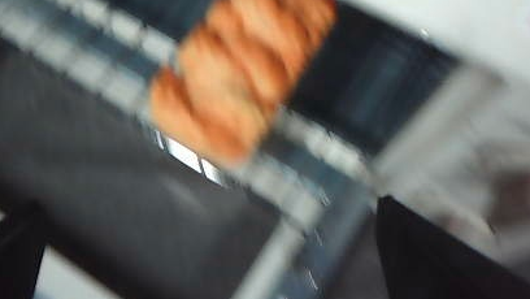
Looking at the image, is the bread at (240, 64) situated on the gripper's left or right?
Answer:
right
